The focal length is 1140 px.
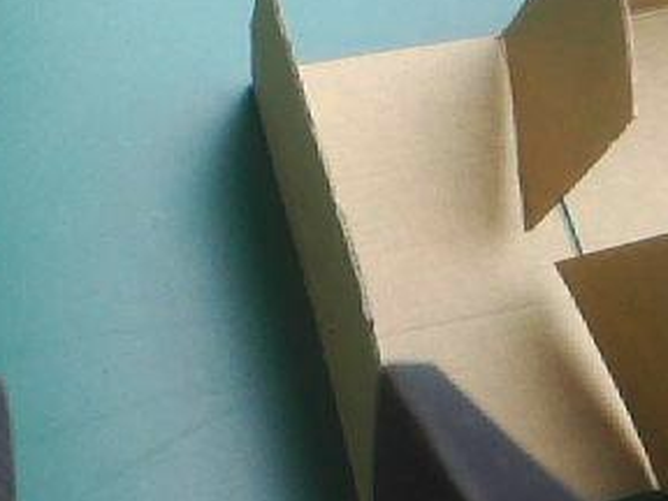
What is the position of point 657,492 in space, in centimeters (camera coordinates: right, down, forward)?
(10.9, 8.2, 42.4)

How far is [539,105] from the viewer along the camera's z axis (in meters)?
0.430

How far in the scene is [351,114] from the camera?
45.1 centimetres

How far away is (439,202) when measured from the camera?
44.5 cm

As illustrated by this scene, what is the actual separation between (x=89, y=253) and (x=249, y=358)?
2.74 inches

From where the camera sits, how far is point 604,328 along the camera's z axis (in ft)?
1.303

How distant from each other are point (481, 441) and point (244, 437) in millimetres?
311

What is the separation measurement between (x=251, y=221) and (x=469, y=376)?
0.096m

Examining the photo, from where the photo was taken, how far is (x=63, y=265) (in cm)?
41.2

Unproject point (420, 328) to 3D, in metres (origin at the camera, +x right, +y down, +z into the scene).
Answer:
(0.031, 0.028, 0.429)

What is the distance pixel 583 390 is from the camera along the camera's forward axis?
0.433 metres

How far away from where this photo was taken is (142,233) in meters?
0.422

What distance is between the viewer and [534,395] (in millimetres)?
429

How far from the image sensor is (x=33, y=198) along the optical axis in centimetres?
41.8

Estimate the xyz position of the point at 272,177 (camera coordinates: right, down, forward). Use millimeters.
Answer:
(-23, -28, 439)

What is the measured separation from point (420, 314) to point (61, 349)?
0.131 meters

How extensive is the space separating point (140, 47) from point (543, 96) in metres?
0.155

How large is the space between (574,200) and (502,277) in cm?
4.1
